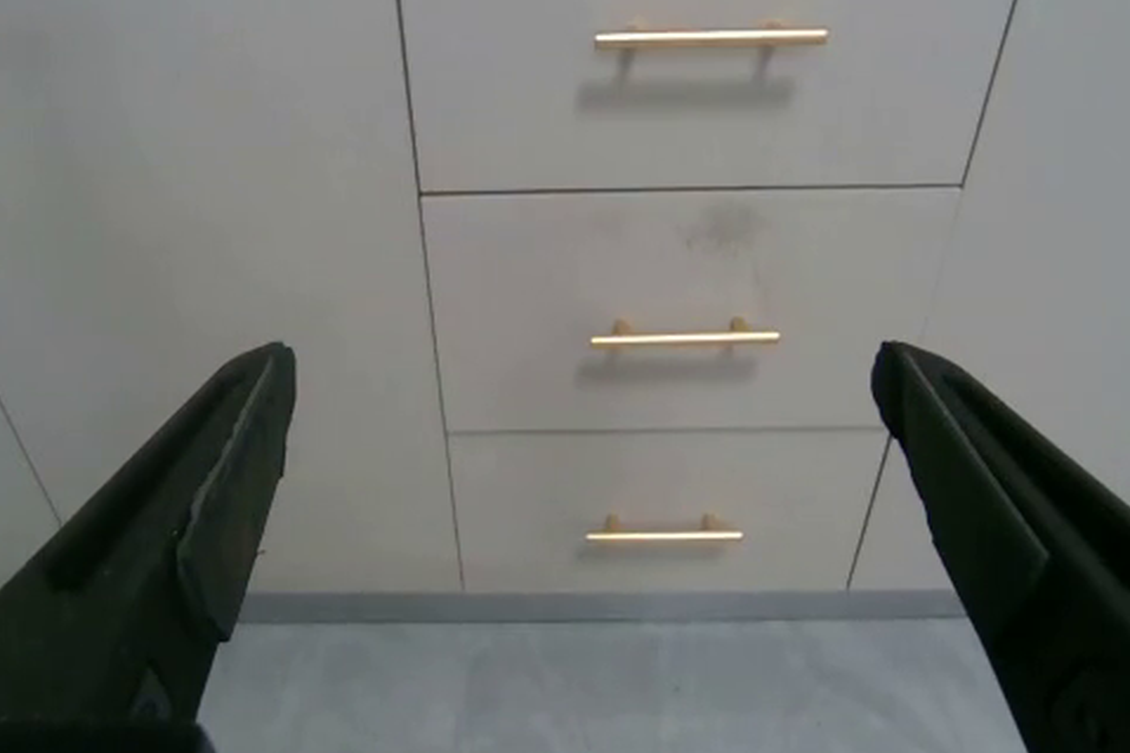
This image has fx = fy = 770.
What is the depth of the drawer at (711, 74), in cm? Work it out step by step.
True size ~ 38.7 cm
Edge pixels: (409, 74), (989, 74)
Size in pixels = 989 - 409 = 580 px
Distance from the camera = focal length * true size / size in pixels = 770 * 38.7 / 580 = 51.4 cm
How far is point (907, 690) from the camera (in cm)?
79.5
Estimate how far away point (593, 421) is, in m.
0.67
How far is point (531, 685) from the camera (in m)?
0.81
